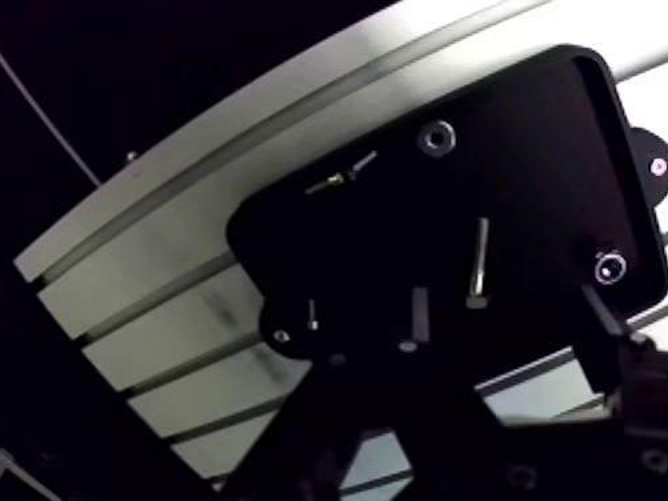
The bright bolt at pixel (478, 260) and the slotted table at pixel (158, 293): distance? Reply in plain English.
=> They're about 19.2 cm apart.
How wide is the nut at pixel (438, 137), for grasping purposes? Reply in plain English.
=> Around 1.8 cm, I'd say.
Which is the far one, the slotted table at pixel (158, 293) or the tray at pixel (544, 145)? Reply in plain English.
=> That would be the slotted table.
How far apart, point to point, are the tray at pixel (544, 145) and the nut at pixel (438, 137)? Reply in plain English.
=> My estimate is 5.2 cm.
